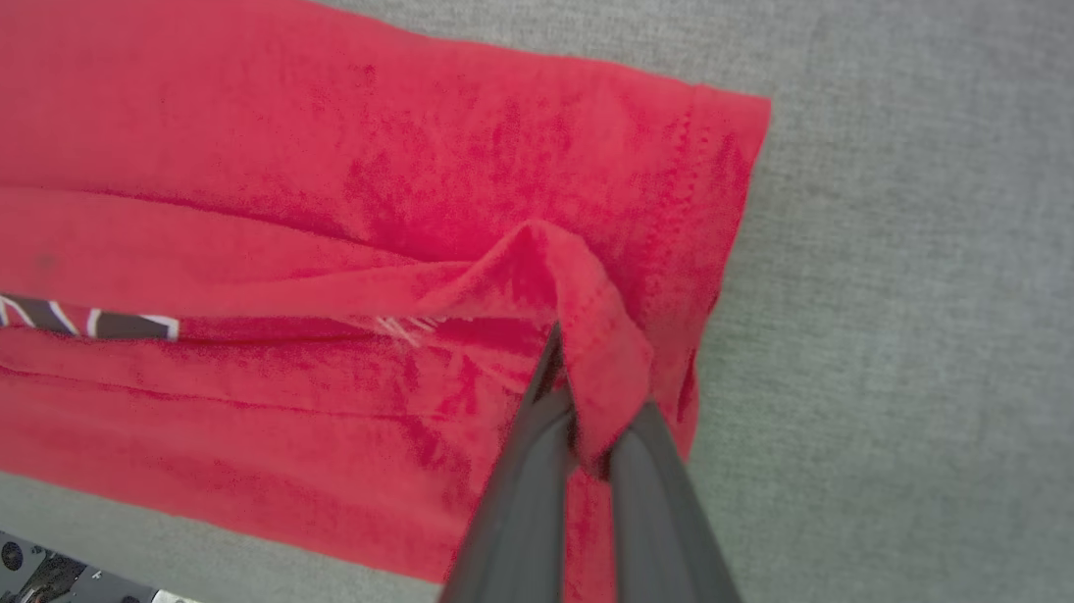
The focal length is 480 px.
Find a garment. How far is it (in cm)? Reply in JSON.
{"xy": [250, 150], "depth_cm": 12.0}
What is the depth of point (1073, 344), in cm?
11.3
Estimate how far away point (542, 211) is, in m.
0.11
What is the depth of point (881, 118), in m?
0.11
